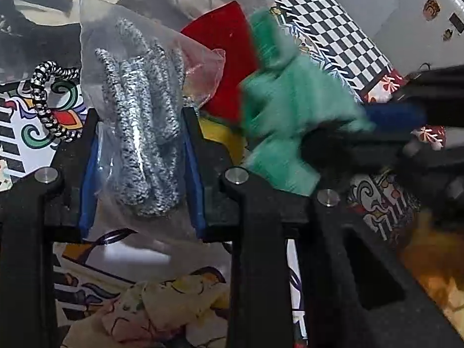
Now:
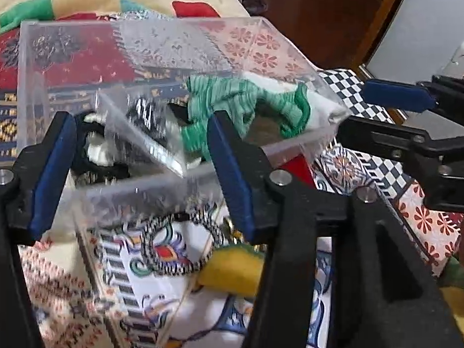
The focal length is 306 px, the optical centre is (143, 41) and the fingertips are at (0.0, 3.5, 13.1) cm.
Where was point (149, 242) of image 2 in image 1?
[46, 102]
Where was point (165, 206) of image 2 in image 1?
[68, 58]
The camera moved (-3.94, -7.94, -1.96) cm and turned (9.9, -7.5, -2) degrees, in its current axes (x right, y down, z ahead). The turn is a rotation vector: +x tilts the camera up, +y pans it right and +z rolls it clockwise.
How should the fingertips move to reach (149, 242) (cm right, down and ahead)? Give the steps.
Same point in image 1: (46, 102)
Lens distortion: too large to triangulate
Depth ≈ 18.4 cm
Right of the camera ≈ 0.4 cm
Down from the camera ≈ 14.3 cm
From the fingertips = (right, down, depth) − fingertips = (0.4, 14.3, 18.4) − (0.0, 3.5, 13.1) = (0.4, 10.8, 5.3) cm
Between the fingers? no
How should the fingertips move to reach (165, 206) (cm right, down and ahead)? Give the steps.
Same point in image 1: (68, 58)
Lens distortion: too large to triangulate
Depth ≈ 18.8 cm
Right of the camera ≈ 1.6 cm
Down from the camera ≈ 11.4 cm
From the fingertips = (right, down, depth) − fingertips = (1.6, 11.4, 18.8) − (0.0, 3.5, 13.1) = (1.6, 7.9, 5.7) cm
Between the fingers? no
